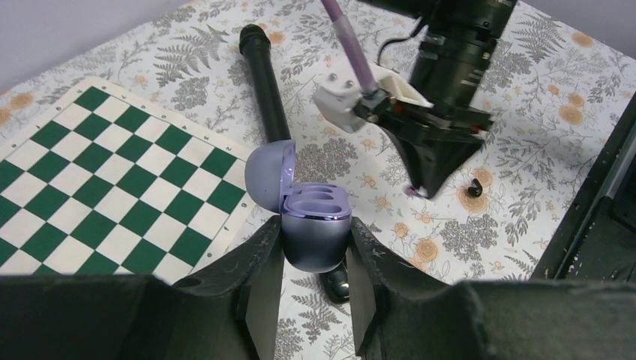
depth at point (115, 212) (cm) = 39.1
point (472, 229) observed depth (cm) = 41.9
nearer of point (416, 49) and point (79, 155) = point (79, 155)
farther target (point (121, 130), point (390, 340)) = point (121, 130)
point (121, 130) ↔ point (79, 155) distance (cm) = 6.1
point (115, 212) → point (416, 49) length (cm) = 53.7
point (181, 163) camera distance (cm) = 42.9
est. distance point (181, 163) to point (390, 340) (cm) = 42.0
